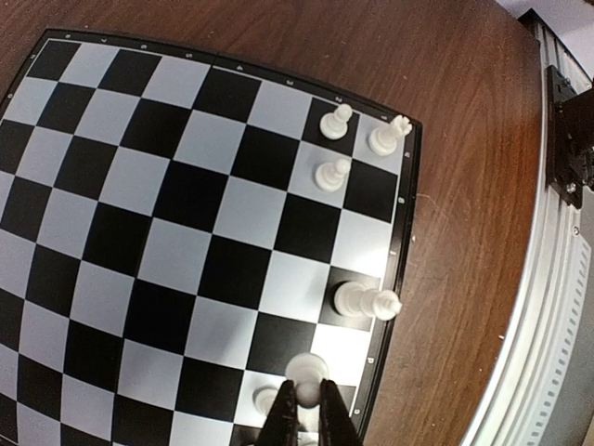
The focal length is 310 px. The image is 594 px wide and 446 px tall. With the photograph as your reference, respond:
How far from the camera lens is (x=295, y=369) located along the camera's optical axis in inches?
3.74

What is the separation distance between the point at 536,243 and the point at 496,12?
0.999 feet

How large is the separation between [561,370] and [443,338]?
0.615ft

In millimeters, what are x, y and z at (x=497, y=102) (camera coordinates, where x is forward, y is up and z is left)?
(248, 126, -188)

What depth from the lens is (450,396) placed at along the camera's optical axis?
192mm

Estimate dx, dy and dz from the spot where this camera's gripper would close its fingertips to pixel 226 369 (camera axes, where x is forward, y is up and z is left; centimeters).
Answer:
(5.0, -1.6, 4.0)

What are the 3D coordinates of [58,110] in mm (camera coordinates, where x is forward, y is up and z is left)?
(135, 72, 146)

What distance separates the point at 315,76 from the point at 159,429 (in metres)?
0.236

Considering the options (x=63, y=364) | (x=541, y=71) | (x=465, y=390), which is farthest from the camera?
(x=541, y=71)

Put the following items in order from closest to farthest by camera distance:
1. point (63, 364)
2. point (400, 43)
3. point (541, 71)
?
point (63, 364) < point (400, 43) < point (541, 71)

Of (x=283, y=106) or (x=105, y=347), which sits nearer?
(x=105, y=347)

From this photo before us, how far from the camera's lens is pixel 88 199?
136mm

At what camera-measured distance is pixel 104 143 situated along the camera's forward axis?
5.57 inches

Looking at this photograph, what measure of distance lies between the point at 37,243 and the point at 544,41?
2.021ft

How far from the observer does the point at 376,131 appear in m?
0.177

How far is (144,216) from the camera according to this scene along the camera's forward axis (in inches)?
5.64

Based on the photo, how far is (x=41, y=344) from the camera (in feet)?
0.388

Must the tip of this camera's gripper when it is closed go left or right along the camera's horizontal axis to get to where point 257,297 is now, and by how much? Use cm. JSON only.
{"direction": "left", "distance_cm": 2.5}

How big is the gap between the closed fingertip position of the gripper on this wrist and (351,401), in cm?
8.0

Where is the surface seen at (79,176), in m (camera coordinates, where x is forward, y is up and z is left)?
(0.136, 0.030, 0.121)

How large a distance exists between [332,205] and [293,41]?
0.421ft

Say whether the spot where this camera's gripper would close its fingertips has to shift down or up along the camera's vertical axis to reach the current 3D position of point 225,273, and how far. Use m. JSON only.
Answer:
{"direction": "up", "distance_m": 0.033}

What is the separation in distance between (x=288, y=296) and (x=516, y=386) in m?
0.227

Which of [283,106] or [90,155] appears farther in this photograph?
[283,106]

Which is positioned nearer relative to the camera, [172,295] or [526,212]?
[172,295]

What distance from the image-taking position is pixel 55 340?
4.77 inches

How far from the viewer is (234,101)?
0.536 feet
